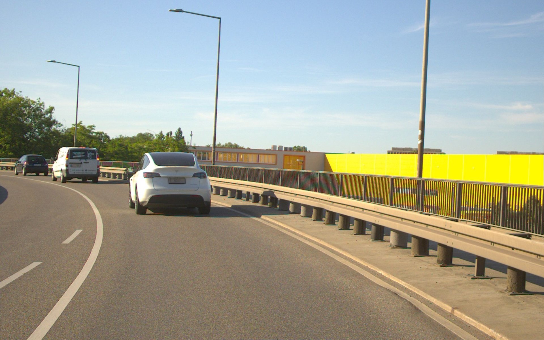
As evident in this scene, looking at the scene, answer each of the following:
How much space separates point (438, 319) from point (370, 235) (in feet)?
27.9

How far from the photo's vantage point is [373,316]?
9.27 m

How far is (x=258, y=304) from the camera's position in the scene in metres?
9.84

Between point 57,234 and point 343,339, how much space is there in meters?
11.4

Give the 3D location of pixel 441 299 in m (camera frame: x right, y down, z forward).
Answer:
(1.75, 1.35, 9.91)

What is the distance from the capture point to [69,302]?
987 cm

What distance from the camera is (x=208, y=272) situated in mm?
12604

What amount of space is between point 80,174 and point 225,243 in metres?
34.1

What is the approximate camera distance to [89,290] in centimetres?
1078

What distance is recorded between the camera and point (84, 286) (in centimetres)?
1112

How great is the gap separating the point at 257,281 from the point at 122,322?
310 centimetres

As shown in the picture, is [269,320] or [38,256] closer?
[269,320]

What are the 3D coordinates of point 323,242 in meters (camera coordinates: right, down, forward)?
(0.95, 1.32, 17.07)

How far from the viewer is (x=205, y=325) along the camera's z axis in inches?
338

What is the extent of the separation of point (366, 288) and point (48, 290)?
3.59m

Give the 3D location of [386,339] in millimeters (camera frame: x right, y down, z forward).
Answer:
(969, 1434, 8096)

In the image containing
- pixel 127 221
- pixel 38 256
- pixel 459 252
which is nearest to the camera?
pixel 459 252

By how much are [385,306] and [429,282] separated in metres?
1.55

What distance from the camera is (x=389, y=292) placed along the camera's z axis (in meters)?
10.6

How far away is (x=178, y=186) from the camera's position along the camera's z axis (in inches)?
939

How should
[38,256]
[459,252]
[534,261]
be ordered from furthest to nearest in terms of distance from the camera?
[38,256] > [459,252] > [534,261]

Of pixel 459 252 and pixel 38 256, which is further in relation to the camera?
pixel 38 256

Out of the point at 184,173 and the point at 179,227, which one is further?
the point at 184,173
